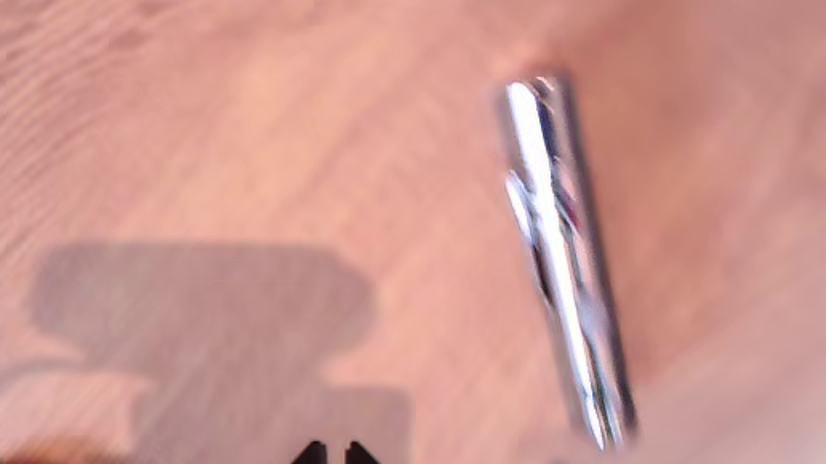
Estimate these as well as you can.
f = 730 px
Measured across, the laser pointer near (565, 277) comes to 0.022 m.
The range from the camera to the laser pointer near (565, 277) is 0.210 m.
